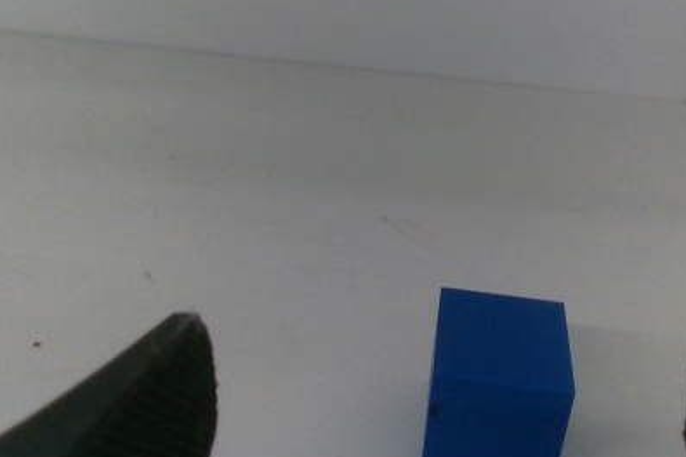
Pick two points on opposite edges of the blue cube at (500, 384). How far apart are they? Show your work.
True size ≈ 4.7 cm
Edge pixels: (432, 377), (573, 393)
Size in the image = √((573 − 432)² + (393 − 377)²) = 142 px
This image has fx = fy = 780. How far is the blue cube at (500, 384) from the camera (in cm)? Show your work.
Distance = focal length × true size ÷ size in the image = 780 × 4.7 ÷ 142 = 25.8 cm
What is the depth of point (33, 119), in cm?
52.5
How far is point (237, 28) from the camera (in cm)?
64.4
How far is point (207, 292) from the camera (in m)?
0.373
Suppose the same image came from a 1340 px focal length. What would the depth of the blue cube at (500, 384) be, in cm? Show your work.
Distance = focal length × true size ÷ size in the image = 1340 × 4.7 ÷ 142 = 44.4 cm
